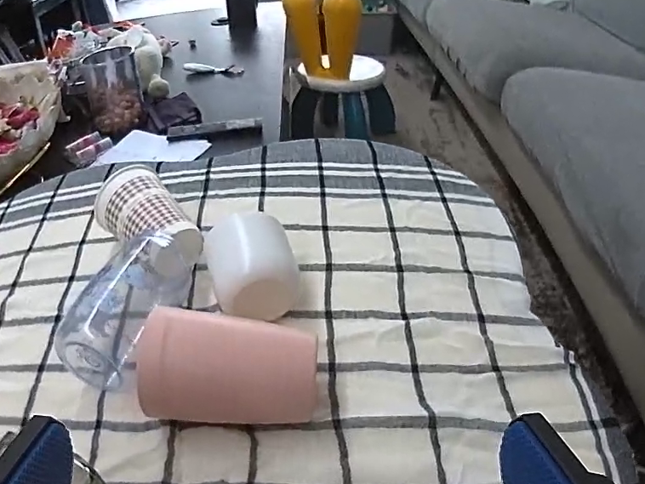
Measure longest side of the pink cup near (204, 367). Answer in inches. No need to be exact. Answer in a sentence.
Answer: It comes to about 4 inches.
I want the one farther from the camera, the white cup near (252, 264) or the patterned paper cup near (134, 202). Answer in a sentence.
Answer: The patterned paper cup is further away.
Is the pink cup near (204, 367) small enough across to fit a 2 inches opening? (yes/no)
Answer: No
